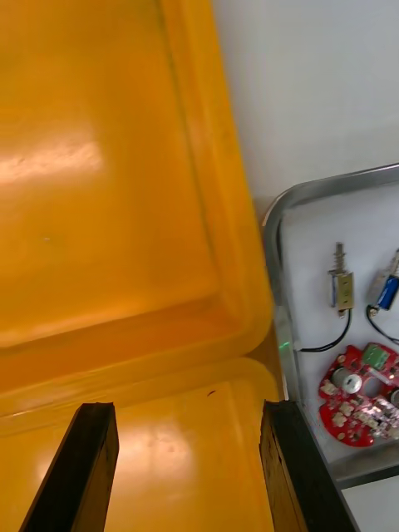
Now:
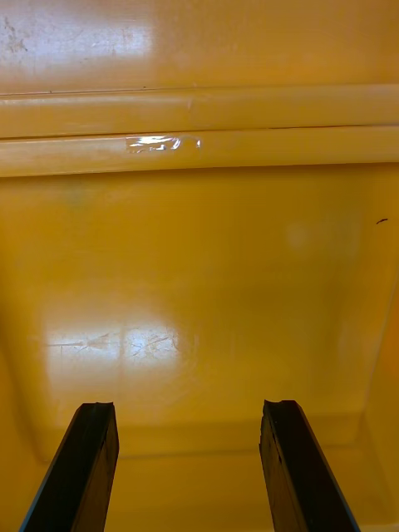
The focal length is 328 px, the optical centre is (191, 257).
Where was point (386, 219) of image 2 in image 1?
[213, 390]
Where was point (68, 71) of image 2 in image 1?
out of view
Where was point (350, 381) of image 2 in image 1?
[243, 523]
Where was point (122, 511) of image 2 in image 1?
out of view
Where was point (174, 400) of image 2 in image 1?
out of view
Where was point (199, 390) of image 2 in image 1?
out of view
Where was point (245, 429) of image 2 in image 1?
out of view
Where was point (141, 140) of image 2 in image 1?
out of view
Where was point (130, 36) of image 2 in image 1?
out of view
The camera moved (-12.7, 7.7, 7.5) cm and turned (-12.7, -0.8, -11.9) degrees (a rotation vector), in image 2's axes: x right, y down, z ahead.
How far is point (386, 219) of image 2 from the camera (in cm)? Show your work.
Match in image 1: (213, 390)
Lens distortion: small
Without the rotation = (213, 390) rotated by (12.7, 0.8, 11.9) degrees = (197, 314)
Shift in x = 197 - 386 = -189 px
Pixels from centre = 197 - 191 = 6 px
Depth = (focal length * move right - pixels from centre * move ahead) / shift = (328 * (-12.7) - 6 * 7.5) / (-189) = (-4165.6 - 45) / (-189) = -4210.6 / (-189) = 22.3 cm
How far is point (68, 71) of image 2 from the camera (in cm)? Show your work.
Match in image 1: out of view, so can't triangulate
Estimated depth: about 18.0 cm
